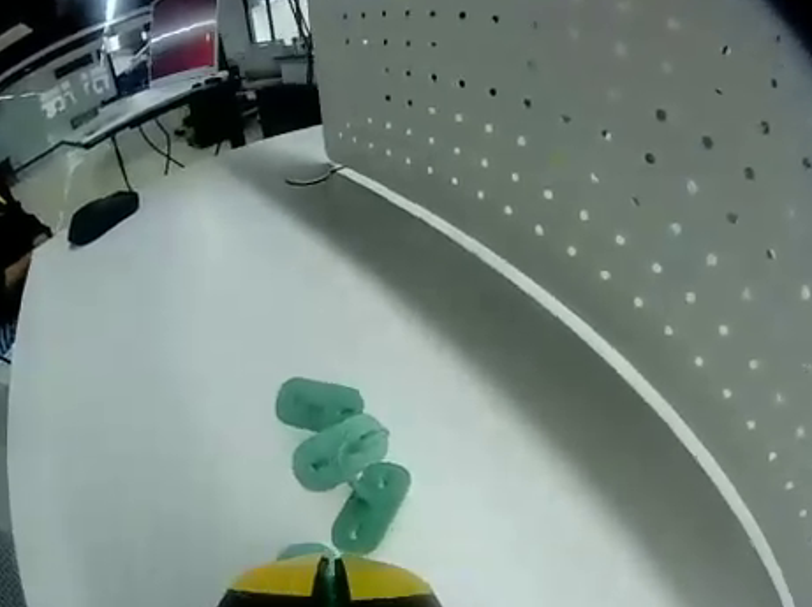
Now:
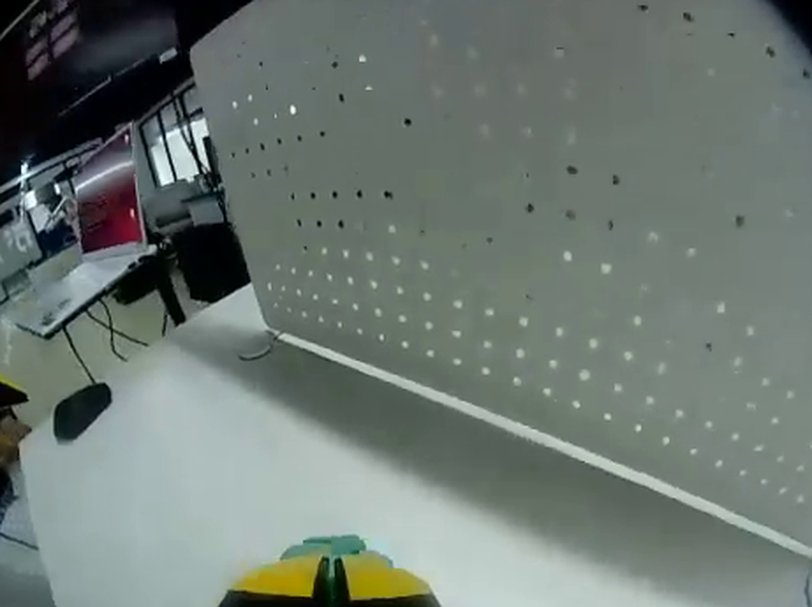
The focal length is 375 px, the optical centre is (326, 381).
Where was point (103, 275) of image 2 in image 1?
[163, 95]
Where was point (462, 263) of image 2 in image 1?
[571, 107]
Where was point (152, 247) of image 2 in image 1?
[222, 73]
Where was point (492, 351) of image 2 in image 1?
[585, 225]
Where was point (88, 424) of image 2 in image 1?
[105, 231]
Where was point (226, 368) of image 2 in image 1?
[269, 190]
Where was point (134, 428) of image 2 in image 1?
[151, 236]
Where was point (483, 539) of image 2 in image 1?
[514, 452]
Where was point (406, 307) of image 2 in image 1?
[491, 147]
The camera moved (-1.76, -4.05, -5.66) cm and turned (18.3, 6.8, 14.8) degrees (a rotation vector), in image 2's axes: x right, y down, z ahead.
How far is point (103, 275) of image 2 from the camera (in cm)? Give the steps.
Match in image 1: (163, 95)
Lens distortion: too large to triangulate
Depth ≈ 58.4 cm
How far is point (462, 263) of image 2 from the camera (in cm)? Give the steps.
Match in image 1: (571, 107)
Lens distortion: too large to triangulate
Depth ≈ 23.5 cm
